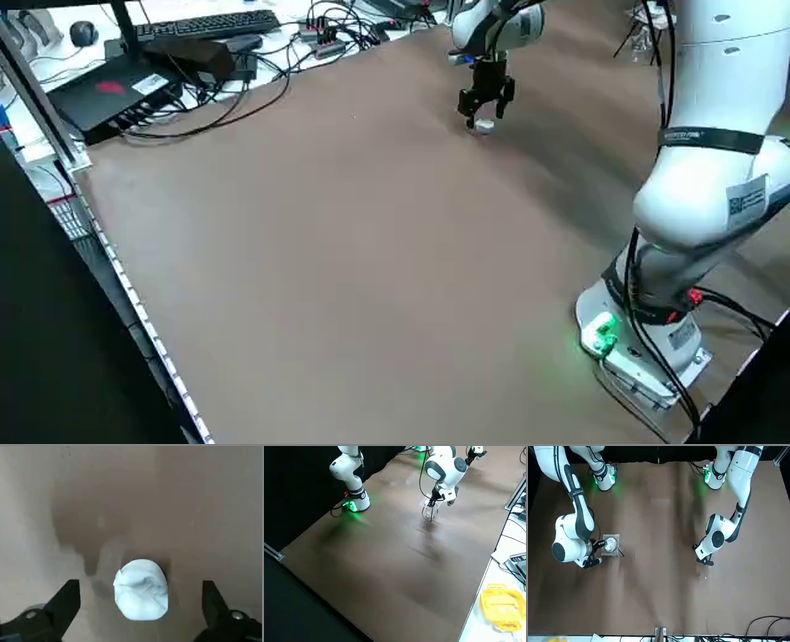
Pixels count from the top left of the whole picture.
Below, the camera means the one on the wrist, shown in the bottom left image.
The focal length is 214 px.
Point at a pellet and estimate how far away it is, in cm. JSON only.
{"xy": [140, 597], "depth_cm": 14.8}
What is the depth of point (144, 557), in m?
0.160
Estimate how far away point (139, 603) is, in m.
0.148
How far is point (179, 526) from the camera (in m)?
0.153
